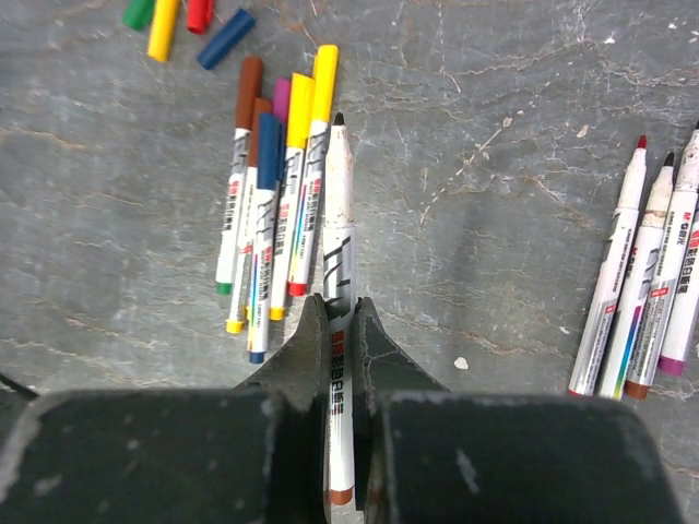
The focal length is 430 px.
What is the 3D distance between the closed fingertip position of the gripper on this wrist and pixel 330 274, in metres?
0.029

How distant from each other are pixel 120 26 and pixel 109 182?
0.104m

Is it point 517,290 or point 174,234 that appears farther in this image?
point 174,234

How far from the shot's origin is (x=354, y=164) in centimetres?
24.3

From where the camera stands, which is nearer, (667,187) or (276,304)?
(667,187)

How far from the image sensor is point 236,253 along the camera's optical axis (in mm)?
254

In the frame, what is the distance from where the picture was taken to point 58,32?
29.5cm

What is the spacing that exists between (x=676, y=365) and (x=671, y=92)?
5.08 inches

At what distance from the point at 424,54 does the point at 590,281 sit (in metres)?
0.148

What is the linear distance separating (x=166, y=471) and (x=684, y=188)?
23.9 cm

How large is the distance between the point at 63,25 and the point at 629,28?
0.350m

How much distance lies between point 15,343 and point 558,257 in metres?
0.375

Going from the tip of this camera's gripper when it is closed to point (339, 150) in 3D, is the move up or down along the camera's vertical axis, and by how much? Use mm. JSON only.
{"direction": "up", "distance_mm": 49}

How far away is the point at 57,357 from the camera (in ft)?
1.001

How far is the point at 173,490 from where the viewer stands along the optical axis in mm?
30

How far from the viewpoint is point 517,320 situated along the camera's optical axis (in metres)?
0.223

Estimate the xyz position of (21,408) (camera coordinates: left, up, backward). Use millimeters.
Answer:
(244, -108, -314)

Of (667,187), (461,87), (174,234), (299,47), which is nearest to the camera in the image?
(667,187)

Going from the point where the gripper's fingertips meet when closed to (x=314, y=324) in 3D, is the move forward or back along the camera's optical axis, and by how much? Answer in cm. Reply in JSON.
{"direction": "back", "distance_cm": 3.4}

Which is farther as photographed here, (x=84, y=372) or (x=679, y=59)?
(x=84, y=372)

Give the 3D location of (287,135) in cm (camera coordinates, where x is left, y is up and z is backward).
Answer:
(3.5, 7.2, -24.0)

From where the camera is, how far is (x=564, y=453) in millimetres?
32

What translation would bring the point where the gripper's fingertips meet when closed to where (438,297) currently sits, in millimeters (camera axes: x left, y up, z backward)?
(-51, -2, -84)

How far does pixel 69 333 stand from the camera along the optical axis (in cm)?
30.1

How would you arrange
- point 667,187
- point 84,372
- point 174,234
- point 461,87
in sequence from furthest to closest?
1. point 84,372
2. point 174,234
3. point 461,87
4. point 667,187

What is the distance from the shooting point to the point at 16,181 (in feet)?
1.014

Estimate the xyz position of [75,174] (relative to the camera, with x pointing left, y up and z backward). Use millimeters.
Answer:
(191, 62, -295)
